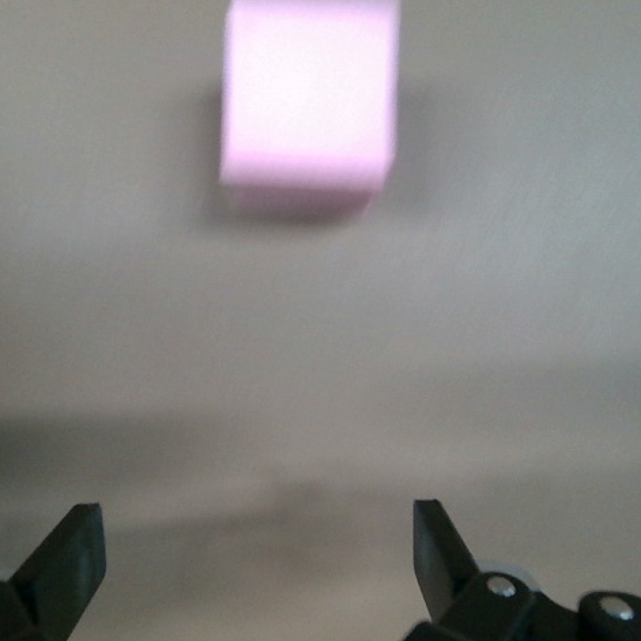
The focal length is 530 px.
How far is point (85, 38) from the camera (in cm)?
25.0
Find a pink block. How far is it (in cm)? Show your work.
Location: (312, 56)
Edge pixels: (224, 98), (395, 103)
Span in the image = √((395 − 224)² + (103 − 98)²) = 171 px
True span ≈ 6.1 cm
Distance = focal length × true span ÷ span in the image = 530 × 6.1 ÷ 171 = 18.9 cm
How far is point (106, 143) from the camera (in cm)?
24.9
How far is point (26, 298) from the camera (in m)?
0.247
